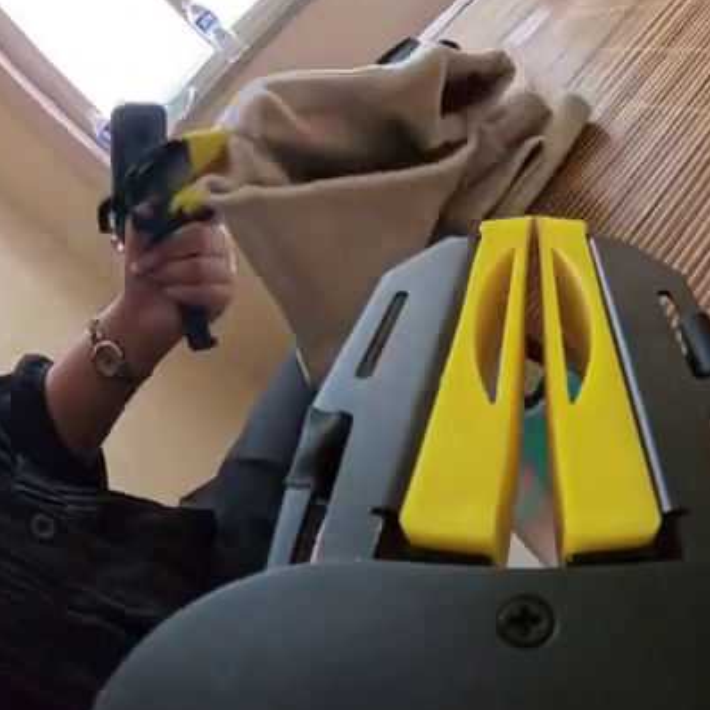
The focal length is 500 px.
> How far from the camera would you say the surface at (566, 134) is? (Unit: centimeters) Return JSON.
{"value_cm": 47.0}
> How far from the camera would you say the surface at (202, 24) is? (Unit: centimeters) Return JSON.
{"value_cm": 171.4}
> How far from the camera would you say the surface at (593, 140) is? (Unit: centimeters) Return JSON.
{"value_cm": 48.5}
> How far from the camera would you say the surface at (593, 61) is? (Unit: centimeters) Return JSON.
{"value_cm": 56.1}
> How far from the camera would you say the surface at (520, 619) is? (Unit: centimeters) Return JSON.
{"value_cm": 5.3}
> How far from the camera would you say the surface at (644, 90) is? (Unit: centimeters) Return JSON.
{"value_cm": 44.9}
